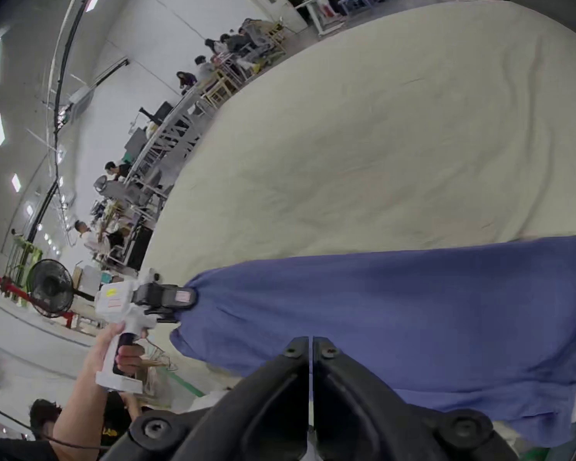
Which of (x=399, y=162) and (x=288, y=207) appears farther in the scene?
(x=288, y=207)

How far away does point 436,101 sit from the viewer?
0.288 meters

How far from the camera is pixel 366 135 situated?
1.169 feet

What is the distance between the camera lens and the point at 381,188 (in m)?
0.289

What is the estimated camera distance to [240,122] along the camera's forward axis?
33.63 inches

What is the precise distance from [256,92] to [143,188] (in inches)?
87.61

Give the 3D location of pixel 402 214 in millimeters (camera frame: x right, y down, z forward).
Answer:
(145, -21, 252)

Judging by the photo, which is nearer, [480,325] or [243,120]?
[480,325]

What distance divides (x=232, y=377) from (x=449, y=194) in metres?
0.423

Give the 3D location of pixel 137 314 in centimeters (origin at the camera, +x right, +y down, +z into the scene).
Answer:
(-26.5, 13.9, 30.5)

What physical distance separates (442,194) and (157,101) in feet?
33.592

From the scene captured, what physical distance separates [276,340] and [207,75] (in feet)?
16.740

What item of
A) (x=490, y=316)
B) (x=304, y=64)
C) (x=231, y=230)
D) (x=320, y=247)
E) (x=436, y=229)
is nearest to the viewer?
(x=490, y=316)

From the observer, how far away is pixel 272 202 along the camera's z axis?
42.8 centimetres

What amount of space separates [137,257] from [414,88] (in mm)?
2075

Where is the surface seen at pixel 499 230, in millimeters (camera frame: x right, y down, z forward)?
(229, -4, 163)

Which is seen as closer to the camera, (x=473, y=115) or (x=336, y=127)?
(x=473, y=115)

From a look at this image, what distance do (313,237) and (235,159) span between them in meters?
0.461

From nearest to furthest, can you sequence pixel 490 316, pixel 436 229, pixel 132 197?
pixel 490 316
pixel 436 229
pixel 132 197

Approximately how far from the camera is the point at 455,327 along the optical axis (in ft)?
0.419

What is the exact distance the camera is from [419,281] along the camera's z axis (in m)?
0.161

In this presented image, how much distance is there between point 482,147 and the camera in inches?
8.18

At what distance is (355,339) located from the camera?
0.563 ft
